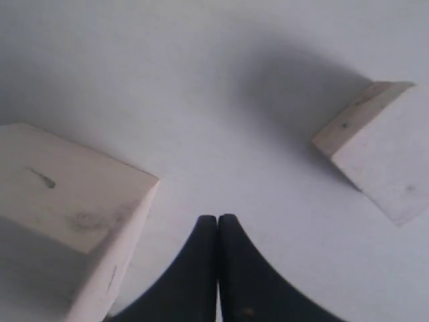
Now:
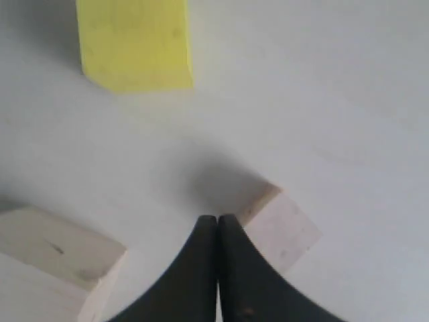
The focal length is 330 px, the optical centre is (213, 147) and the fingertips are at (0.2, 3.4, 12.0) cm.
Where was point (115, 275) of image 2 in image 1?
[145, 213]
